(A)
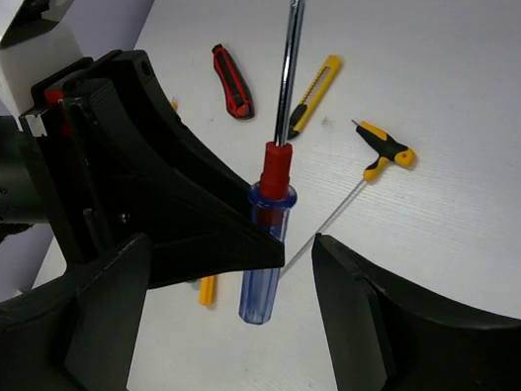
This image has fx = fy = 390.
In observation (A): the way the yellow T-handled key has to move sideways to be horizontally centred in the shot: left.
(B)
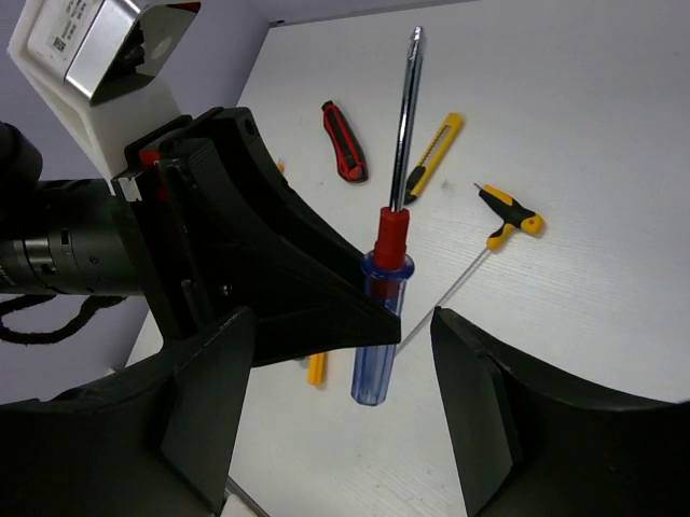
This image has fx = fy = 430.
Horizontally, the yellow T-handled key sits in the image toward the right.
